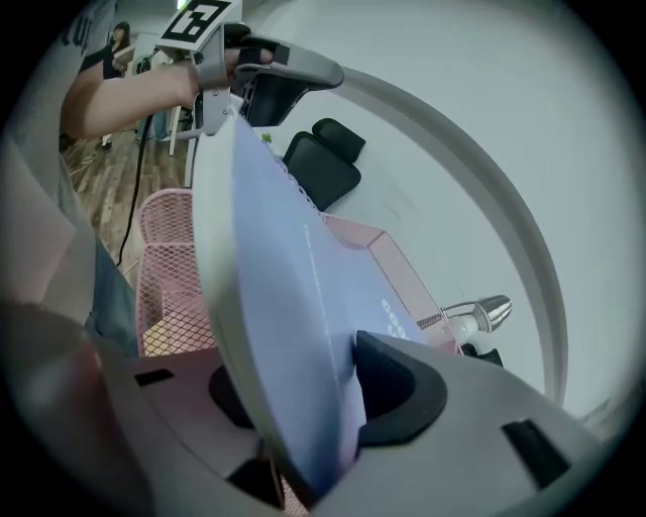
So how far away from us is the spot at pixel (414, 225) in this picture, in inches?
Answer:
Maybe 31.0 inches.
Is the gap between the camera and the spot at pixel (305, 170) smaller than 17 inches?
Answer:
No.
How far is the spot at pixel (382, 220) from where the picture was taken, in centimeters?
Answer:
Estimated at 88.0 centimeters.
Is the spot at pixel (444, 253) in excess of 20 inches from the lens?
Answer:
Yes.
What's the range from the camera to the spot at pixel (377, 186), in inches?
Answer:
The spot at pixel (377, 186) sits about 32.9 inches away.
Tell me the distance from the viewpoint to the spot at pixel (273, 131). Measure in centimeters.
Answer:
Approximately 106.8 centimeters.
